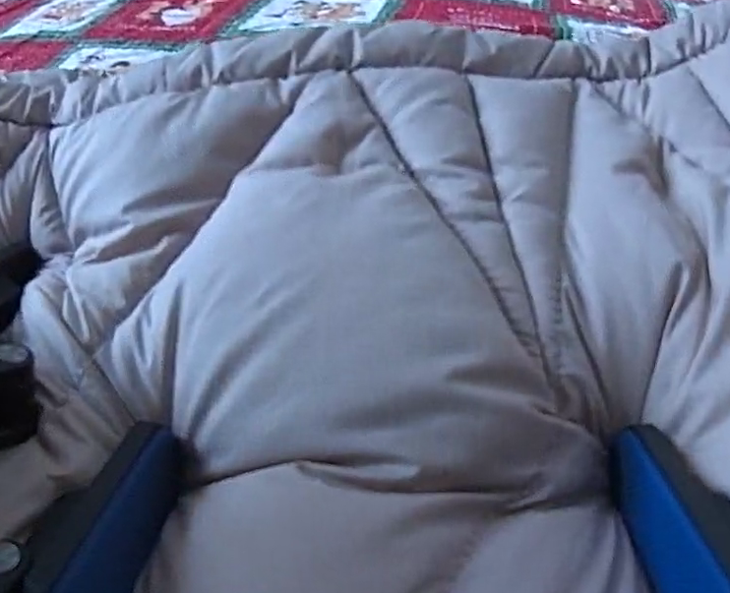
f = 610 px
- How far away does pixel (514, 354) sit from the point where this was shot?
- About 0.099 m.
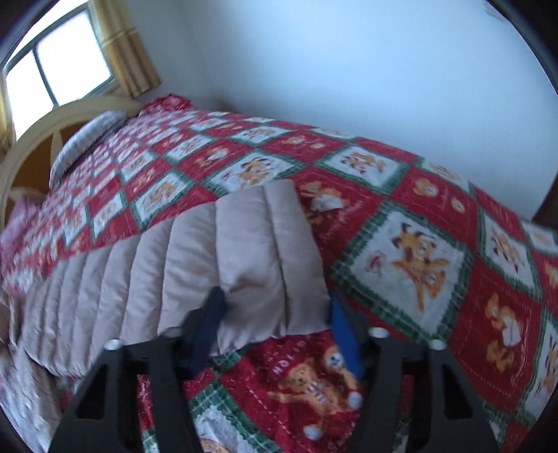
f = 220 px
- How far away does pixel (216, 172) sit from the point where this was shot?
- About 0.255 m.
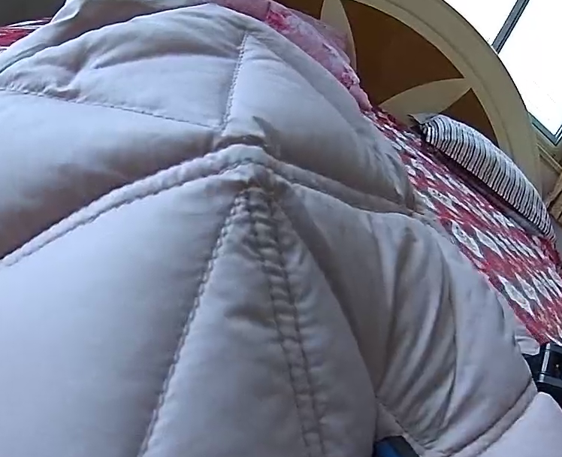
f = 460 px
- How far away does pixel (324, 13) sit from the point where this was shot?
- About 1.617 m.
